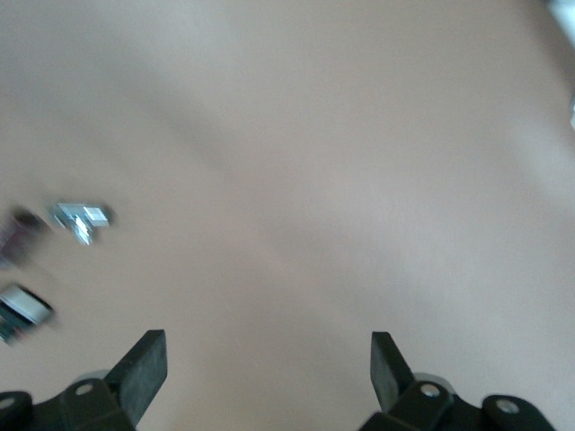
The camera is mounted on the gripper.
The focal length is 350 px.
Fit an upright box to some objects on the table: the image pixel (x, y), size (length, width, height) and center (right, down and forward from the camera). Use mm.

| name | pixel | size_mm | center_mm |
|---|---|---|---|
| shiny silver metal object | [82, 219] | [56, 47, 19] | [-220, -2, 374] |

